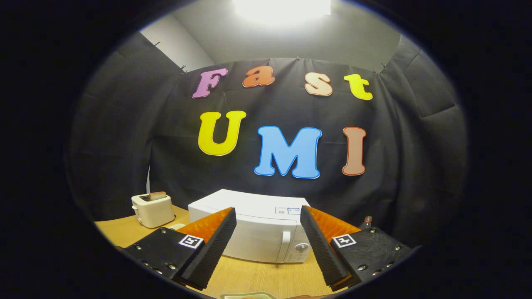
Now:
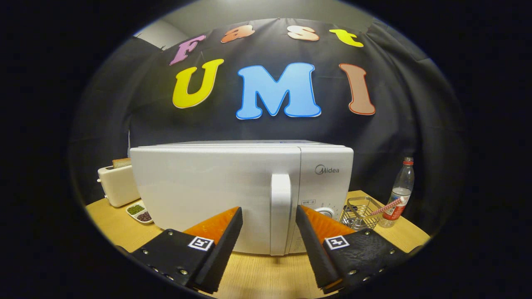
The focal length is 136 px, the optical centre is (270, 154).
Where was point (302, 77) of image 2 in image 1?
[310, 143]
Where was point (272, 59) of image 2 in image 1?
[287, 118]
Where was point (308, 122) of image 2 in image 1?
[308, 182]
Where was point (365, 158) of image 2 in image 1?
[347, 207]
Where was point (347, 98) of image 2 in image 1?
[343, 162]
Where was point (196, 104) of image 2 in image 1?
[221, 154]
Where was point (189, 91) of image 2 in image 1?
[215, 139]
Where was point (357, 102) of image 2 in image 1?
[350, 166]
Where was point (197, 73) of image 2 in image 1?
[221, 121]
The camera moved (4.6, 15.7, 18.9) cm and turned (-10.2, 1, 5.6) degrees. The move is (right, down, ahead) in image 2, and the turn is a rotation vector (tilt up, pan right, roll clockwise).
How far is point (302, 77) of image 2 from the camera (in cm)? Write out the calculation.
In image 1: (310, 143)
Lens distortion: too large to triangulate
Estimated depth ≈ 45.4 cm
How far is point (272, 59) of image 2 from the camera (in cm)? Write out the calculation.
In image 1: (287, 118)
Lens distortion: too large to triangulate
Estimated depth ≈ 46.7 cm
